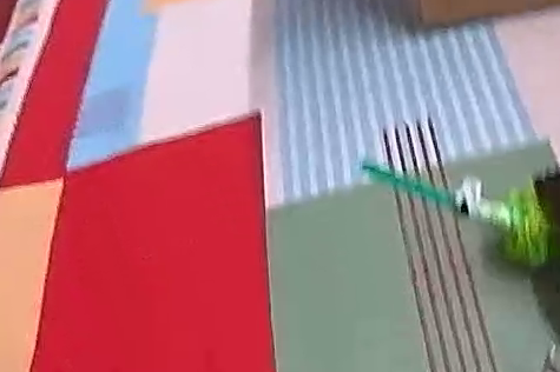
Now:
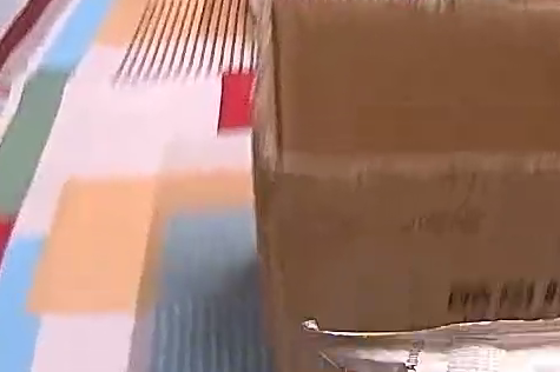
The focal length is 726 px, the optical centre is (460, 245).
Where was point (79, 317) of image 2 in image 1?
[196, 0]
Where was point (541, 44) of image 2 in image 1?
out of view
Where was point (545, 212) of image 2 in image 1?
out of view
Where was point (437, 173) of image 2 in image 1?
out of view
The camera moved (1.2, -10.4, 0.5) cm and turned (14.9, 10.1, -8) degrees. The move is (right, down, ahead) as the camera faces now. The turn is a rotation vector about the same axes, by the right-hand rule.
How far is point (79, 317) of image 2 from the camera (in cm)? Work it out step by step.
Match in image 1: (196, 0)
Lens distortion: too large to triangulate
Depth by eye: about 35.5 cm
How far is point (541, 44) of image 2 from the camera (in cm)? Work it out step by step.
Match in image 1: out of view, so can't triangulate
Depth by eye: about 36.4 cm
